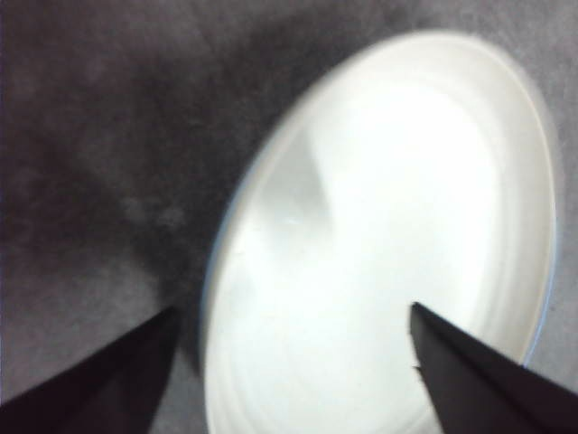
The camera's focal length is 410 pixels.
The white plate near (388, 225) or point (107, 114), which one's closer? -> Point (107, 114).
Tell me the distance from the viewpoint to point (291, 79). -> 160 millimetres.
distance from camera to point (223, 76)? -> 148 millimetres.
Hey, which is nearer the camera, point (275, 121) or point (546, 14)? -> Point (275, 121).
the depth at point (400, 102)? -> 170 millimetres.
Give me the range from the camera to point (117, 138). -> 135 millimetres.
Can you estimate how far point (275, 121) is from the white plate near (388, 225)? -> 69 millimetres.
